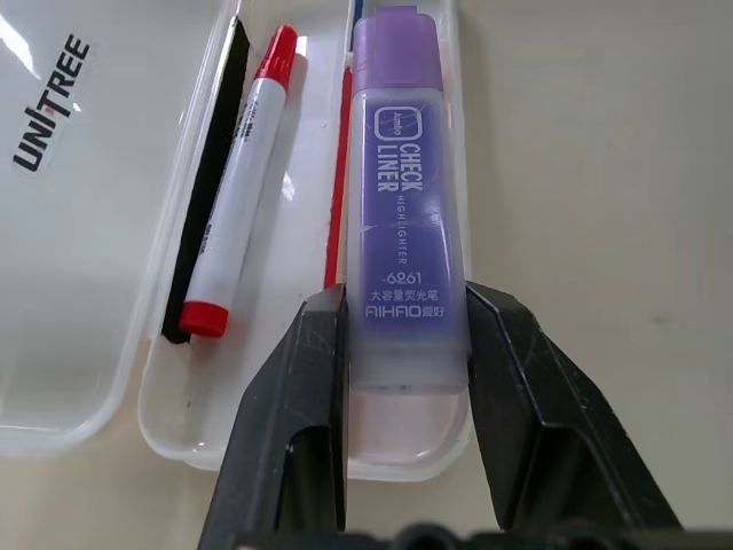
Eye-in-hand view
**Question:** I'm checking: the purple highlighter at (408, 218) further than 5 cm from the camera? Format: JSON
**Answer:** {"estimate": true}

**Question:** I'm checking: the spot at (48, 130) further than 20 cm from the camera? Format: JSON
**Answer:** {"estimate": false}

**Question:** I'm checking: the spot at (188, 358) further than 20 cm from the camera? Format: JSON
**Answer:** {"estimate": false}

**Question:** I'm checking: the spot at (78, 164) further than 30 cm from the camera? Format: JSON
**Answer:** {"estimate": false}

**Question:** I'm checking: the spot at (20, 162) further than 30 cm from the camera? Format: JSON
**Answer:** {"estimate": false}

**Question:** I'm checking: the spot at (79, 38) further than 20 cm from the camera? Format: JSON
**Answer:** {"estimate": false}

